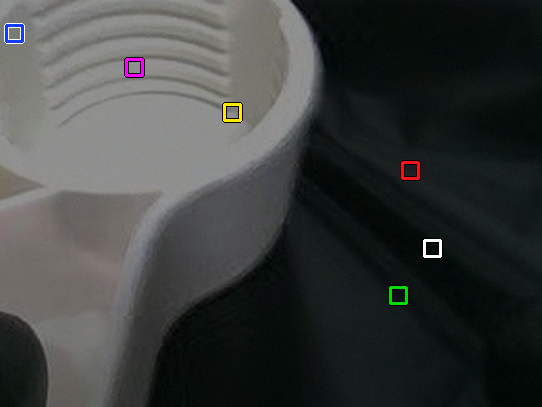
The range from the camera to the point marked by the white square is 0.15 m.
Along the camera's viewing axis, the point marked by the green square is 0.15 m out.
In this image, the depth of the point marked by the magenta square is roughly 0.15 m.
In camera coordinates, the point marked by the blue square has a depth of 0.14 m.
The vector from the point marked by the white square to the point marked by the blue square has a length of 0.09 m.
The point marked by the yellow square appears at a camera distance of 0.15 m.
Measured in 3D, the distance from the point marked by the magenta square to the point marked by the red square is 0.06 m.
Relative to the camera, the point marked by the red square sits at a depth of 0.17 m.
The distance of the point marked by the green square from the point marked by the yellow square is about 0.05 m.
